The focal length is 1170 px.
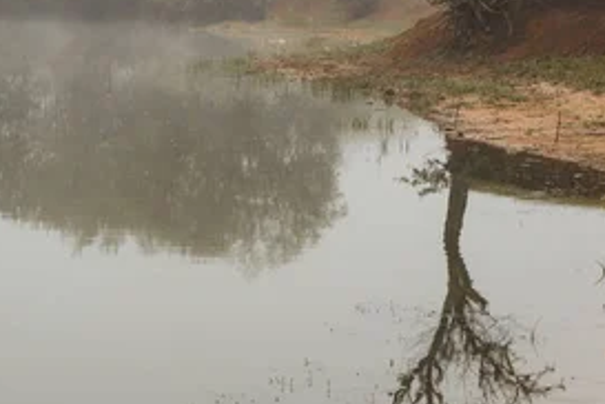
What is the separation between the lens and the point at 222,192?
1830 cm

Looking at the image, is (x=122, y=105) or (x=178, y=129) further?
(x=122, y=105)

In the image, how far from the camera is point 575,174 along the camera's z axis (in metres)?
19.3

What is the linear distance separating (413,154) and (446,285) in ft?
31.2

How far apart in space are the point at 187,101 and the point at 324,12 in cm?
4617

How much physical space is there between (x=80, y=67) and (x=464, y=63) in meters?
14.0

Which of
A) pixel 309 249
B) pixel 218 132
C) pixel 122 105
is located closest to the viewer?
pixel 309 249

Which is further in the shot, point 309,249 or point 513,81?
point 513,81

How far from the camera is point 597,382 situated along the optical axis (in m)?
9.69

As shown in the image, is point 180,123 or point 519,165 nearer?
point 519,165

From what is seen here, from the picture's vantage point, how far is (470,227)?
1576 centimetres

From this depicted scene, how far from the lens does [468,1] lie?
128ft

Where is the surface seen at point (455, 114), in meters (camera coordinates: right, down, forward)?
(3.58, -2.07, 27.97)

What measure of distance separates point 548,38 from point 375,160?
16936 mm

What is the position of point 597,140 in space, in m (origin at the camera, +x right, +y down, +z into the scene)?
(5.45, -1.15, 22.36)

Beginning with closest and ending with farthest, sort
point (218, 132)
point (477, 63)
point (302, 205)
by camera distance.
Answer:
point (302, 205) < point (218, 132) < point (477, 63)

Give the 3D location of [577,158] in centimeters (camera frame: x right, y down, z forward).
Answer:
(471, -76, 2073)

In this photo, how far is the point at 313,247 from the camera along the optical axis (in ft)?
48.3

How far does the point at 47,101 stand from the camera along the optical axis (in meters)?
31.1

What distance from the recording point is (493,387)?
9625 millimetres

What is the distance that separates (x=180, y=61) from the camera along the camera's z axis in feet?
154

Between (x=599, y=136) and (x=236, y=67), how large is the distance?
21659 millimetres

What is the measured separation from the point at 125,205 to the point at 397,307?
6093 millimetres
